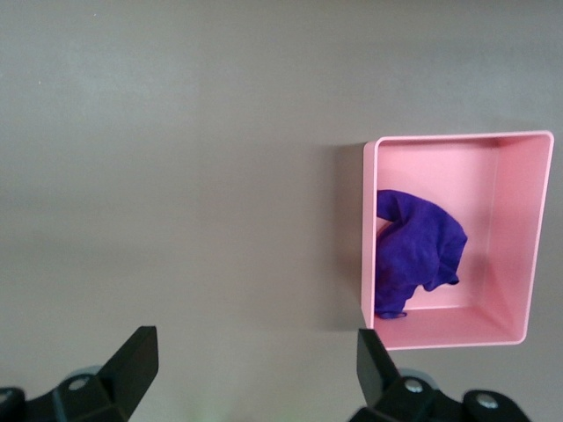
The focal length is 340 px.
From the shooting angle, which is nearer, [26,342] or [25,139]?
[25,139]

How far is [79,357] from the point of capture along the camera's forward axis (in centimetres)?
62.6

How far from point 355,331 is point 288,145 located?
35.6cm

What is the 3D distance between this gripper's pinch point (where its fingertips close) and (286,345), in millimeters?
498

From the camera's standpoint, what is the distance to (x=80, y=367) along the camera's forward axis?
2.070ft

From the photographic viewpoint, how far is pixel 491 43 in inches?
20.26

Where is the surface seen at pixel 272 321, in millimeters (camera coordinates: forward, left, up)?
(614, 21, -197)

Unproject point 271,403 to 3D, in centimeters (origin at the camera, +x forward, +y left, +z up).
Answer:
(65.5, 2.4, -37.1)

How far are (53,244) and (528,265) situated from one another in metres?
0.766

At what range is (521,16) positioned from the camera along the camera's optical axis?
1.663 ft

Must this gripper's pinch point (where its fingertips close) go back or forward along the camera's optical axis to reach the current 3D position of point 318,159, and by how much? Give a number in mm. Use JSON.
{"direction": "forward", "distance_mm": 386}

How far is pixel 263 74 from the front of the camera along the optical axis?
51.9 cm

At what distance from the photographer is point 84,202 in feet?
1.840

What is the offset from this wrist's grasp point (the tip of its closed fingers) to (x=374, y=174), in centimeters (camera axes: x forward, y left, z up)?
(29.7, -13.3, 11.1)

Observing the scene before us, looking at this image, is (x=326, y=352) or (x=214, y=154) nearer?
(x=214, y=154)

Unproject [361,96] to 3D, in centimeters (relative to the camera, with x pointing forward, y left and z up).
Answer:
(52.9, -12.2, 18.1)

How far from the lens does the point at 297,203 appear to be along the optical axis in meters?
0.566

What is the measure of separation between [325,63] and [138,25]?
0.933 feet

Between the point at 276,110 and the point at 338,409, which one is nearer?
the point at 276,110

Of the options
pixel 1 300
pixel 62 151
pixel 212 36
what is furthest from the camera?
pixel 1 300

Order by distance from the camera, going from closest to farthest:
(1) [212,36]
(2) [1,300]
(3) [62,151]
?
(1) [212,36], (3) [62,151], (2) [1,300]

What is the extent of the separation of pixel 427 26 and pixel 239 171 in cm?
36.1

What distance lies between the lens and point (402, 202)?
539 millimetres

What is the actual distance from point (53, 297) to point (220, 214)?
0.340 metres

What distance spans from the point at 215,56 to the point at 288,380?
581mm

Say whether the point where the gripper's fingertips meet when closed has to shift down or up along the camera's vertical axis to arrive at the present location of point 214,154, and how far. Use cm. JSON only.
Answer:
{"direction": "up", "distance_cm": 15.3}

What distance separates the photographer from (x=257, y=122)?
1.755ft
